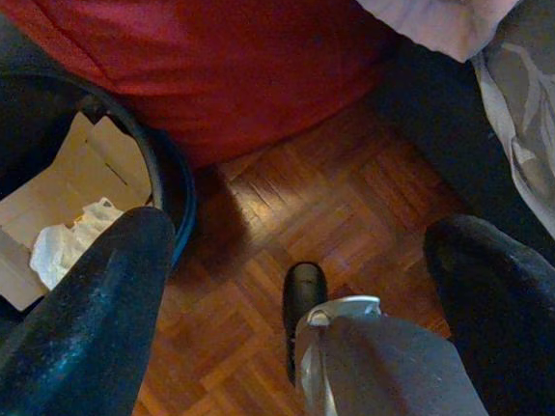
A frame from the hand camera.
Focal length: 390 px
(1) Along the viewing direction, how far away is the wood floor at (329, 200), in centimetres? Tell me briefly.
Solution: The wood floor at (329, 200) lies at roughly 63.1 centimetres from the camera.
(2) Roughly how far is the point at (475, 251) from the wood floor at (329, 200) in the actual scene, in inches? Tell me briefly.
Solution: The point at (475, 251) and the wood floor at (329, 200) sit about 21.7 inches from each other.
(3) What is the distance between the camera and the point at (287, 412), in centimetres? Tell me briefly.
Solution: The point at (287, 412) lies at roughly 61.2 centimetres from the camera.
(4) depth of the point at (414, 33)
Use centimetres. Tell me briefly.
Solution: The distance from the camera to the point at (414, 33) is 32.9 centimetres.
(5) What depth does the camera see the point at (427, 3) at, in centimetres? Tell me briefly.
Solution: Along the camera's viewing axis, the point at (427, 3) is 30.9 centimetres out.
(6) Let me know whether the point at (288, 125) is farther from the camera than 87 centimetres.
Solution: no
